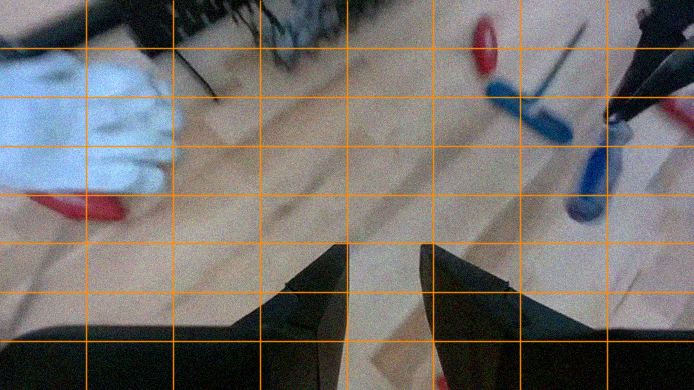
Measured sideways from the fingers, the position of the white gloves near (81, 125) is 263 mm left.
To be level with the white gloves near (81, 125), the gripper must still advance 233 mm.
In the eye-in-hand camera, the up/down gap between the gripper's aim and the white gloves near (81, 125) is 10 mm up.
